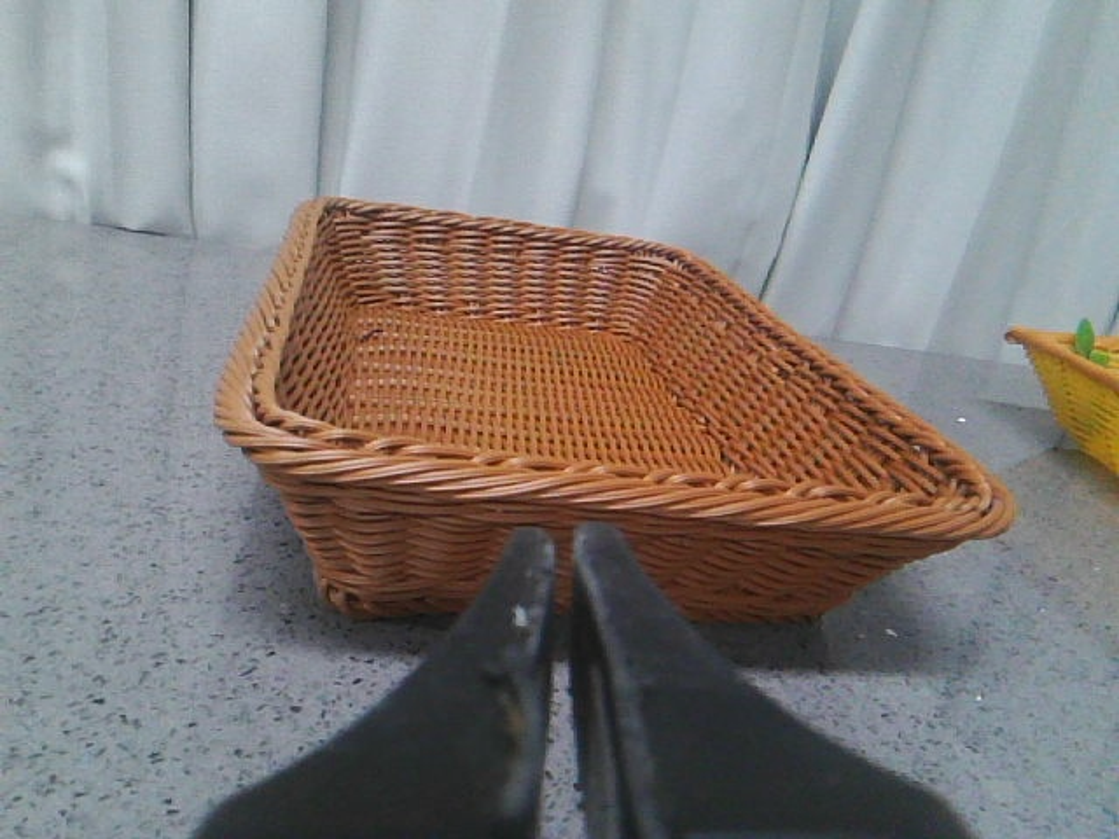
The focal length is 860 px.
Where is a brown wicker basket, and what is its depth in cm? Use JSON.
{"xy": [577, 507], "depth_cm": 22.4}
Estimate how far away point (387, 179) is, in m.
0.596
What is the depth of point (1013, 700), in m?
0.290
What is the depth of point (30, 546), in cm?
25.8
